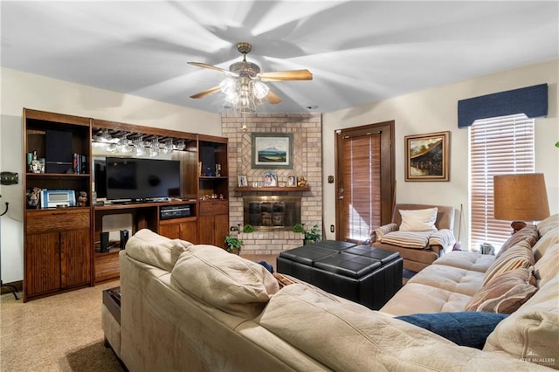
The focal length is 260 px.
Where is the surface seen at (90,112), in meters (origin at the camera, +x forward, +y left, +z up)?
(3.43, 2.48, 0.97)

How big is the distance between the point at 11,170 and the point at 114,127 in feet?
3.73

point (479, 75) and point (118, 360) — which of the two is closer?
point (118, 360)

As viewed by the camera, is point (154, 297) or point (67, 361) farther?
point (67, 361)

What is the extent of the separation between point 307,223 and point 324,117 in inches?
80.0

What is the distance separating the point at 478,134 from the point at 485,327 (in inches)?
134

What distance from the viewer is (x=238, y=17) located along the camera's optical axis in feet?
6.70

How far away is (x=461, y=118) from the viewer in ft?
11.2

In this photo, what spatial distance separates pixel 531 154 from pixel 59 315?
518cm

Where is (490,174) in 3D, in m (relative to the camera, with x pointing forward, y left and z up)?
(3.30, -2.66, 0.15)

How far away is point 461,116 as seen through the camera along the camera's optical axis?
342 cm

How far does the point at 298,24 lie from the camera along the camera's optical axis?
214 centimetres

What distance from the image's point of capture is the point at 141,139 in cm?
390

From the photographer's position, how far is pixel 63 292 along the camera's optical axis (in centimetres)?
288

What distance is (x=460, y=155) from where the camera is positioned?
3.49 m

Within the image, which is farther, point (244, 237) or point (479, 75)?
point (244, 237)

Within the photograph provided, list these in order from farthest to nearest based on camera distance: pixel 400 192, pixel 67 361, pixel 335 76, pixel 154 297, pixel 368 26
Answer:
pixel 400 192 > pixel 335 76 > pixel 368 26 > pixel 67 361 > pixel 154 297

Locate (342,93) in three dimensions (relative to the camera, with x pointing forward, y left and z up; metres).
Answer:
(3.86, -0.94, 1.36)

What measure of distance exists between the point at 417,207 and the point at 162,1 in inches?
148

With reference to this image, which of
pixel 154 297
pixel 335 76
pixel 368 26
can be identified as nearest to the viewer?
pixel 154 297

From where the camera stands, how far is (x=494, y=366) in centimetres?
49

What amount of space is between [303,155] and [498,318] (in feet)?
13.7

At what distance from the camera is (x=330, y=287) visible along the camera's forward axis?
7.13 ft
